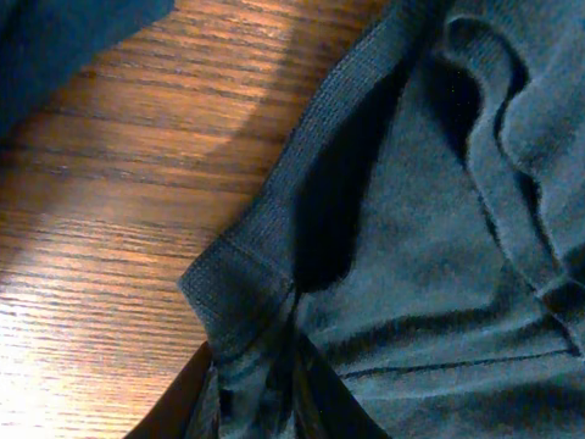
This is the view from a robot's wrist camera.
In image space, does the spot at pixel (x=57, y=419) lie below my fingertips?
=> yes
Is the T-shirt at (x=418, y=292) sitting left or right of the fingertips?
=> right
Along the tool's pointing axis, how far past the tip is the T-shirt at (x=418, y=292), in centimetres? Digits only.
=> 1.0
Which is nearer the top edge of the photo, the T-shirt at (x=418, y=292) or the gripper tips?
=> the T-shirt at (x=418, y=292)
